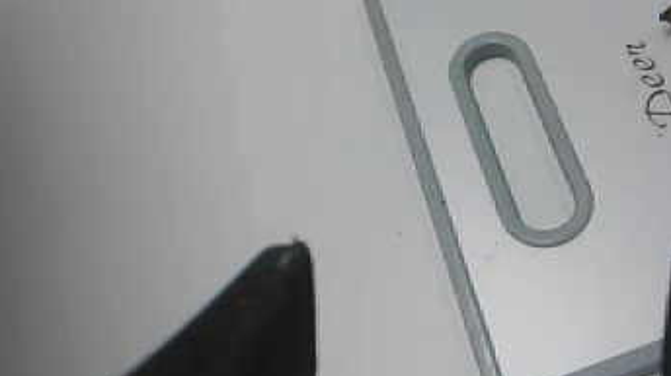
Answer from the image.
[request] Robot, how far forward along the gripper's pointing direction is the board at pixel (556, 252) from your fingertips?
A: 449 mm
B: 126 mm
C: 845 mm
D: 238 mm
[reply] D
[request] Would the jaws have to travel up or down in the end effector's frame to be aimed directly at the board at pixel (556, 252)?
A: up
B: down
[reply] B
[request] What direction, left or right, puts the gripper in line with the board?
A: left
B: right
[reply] B
